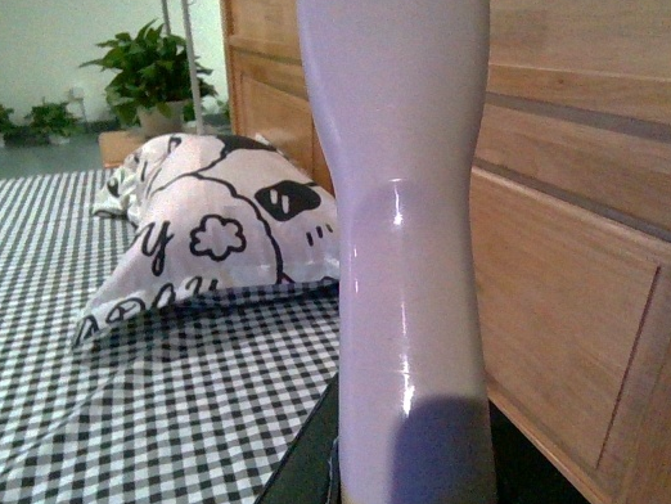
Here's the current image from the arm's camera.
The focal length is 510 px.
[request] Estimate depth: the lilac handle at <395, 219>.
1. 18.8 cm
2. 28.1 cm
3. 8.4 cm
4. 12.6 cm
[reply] 3. 8.4 cm
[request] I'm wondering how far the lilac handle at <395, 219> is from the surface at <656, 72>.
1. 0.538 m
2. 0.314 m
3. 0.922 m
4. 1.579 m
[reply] 2. 0.314 m
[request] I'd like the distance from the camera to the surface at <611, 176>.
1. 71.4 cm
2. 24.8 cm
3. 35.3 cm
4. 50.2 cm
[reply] 3. 35.3 cm
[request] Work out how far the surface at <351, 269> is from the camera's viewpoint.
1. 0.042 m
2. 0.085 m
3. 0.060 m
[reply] 2. 0.085 m
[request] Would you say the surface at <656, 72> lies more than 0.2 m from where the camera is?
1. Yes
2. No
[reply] 1. Yes
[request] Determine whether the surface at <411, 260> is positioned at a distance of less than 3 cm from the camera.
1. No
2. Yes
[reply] 1. No
